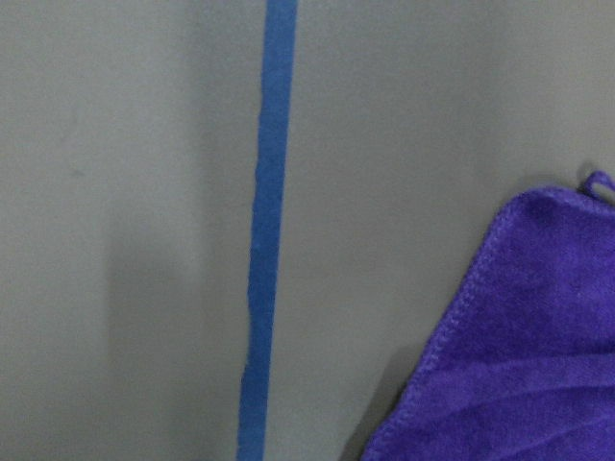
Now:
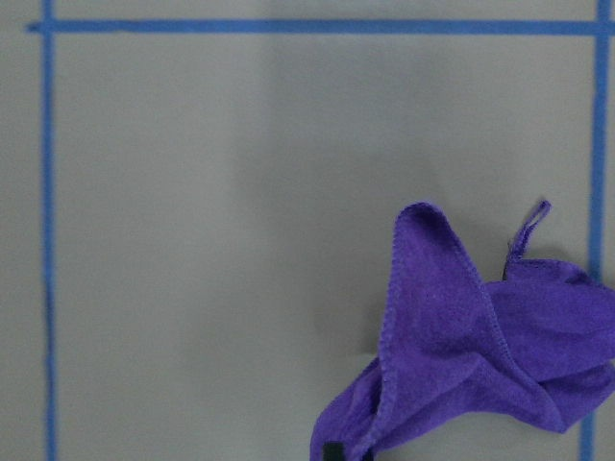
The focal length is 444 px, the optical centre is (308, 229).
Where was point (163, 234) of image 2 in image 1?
out of view
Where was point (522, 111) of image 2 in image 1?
out of view
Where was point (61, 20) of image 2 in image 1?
out of view
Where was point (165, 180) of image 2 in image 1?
out of view
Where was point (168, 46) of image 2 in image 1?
out of view
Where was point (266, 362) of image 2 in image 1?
out of view
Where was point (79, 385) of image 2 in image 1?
out of view
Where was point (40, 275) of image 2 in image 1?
out of view
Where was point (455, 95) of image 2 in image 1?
out of view
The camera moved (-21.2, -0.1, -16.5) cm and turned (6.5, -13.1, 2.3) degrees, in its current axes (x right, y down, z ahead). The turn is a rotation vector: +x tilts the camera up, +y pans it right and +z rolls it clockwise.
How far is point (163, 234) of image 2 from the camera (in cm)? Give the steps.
Same point in image 1: out of view, so can't triangulate
Estimated depth: about 33.9 cm
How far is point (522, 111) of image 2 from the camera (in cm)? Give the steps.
Same point in image 1: out of view, so can't triangulate
Estimated depth: about 29.9 cm
